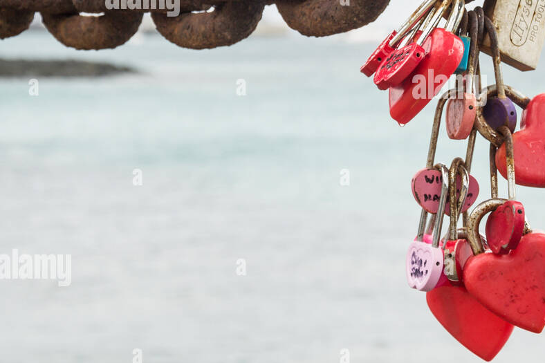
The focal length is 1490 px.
Give me the range from the camera to the brass padlock at x=523, y=17. I need it in centimeters.
94.6 cm

Could you estimate how far the cluster of love locks is from the camera in centimeters?
90.2 cm

Is the distance from the camera to pixel x=207, y=6 smaller than the distance from the camera to the padlock at x=429, y=70?
No

Which is farther from the spot the photo was taken from, pixel x=309, y=24 or the large red heart lock at x=514, y=276?
Pixel x=309, y=24

Distance of the pink heart padlock at x=428, y=247 from the lens in centimeters?
88.2 cm

Could you estimate how far pixel x=440, y=19 is from the camera in centimeters?
90.4 cm

